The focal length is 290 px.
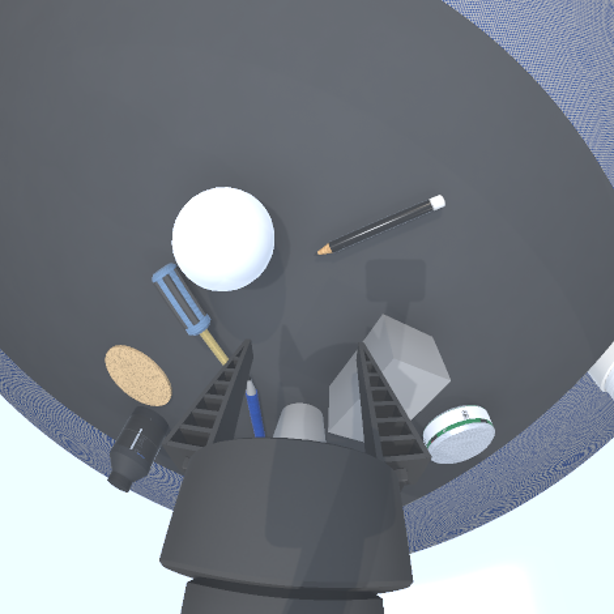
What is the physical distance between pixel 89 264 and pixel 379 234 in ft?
0.903

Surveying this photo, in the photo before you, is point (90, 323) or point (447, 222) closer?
point (447, 222)

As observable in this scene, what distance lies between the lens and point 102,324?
0.277 m

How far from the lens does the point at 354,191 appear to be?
0.189 m

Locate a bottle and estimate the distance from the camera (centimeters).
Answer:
[136,447], 29.4 centimeters

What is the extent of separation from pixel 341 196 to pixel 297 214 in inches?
1.34

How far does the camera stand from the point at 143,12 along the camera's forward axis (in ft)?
0.390

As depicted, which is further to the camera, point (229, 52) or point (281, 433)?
point (281, 433)

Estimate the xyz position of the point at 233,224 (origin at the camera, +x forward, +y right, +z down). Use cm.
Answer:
(15.0, -4.0, -4.4)

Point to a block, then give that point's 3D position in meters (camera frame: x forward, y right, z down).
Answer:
[401,367], at (0.193, 0.065, 0.043)

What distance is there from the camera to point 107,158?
185 mm

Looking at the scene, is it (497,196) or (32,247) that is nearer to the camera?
(497,196)

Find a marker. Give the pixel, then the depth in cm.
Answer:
(255, 409), 29.7 cm

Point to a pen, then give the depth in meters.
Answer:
(383, 225), 0.191 meters

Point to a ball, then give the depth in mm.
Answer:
[222, 239], 149 mm

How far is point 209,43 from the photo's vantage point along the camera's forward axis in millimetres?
138

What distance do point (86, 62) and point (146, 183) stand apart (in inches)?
5.49

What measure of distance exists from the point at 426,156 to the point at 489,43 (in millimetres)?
107

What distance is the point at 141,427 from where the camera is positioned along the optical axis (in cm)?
31.8

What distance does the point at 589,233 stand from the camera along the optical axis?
6.93 inches

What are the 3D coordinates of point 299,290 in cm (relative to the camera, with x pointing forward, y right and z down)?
(23.3, -0.6, -1.3)

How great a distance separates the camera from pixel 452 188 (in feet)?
0.589

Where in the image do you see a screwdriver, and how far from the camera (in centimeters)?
(186, 306), 22.3 centimeters
